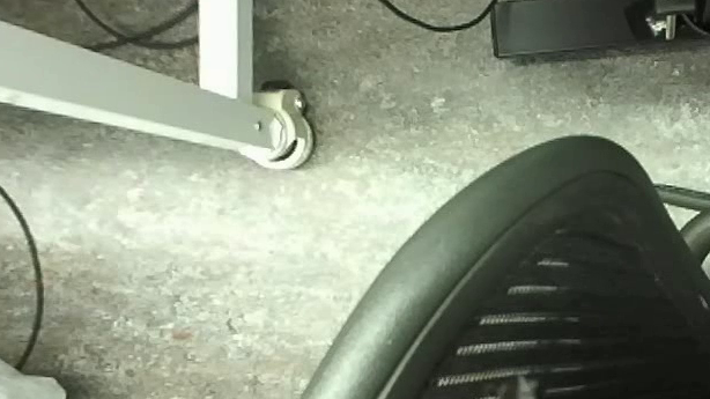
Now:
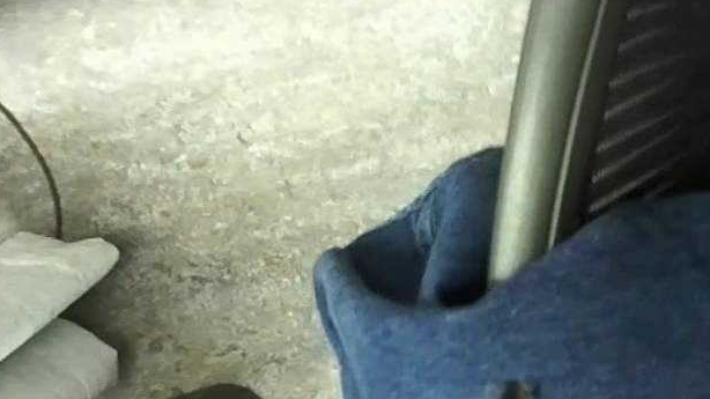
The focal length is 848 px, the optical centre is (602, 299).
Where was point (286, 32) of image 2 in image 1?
[308, 243]
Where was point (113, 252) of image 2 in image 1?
[61, 395]
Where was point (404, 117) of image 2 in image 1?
hidden
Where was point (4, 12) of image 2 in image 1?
[70, 155]
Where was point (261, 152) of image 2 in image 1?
[244, 342]
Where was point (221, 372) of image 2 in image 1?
out of view
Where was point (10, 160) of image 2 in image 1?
[13, 281]
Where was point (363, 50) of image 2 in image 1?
[372, 279]
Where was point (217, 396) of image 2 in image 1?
out of view
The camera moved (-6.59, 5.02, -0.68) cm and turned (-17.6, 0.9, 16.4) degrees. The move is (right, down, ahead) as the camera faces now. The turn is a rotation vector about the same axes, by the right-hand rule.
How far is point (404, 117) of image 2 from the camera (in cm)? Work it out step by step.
In image 1: hidden, so can't triangulate
Estimated depth ≈ 119.6 cm
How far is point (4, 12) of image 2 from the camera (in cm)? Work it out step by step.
In image 1: (70, 155)
Lens distortion: small
Corrected for the turn = (70, 155) rotated by (17.6, -0.9, -16.4) degrees = (-50, 45)
Parallax in x = -50 - 4 = -54 px
Pixels from centre = -50 - 602 = -652 px
Depth = (focal length * move right - pixels from centre * move ahead) / parallax = (848 * (-6.59) - (-652) * (-0.68)) / (-54) = (-5588.32 - 443.36) / (-54) = -6031.68 / (-54) = 111.7 cm
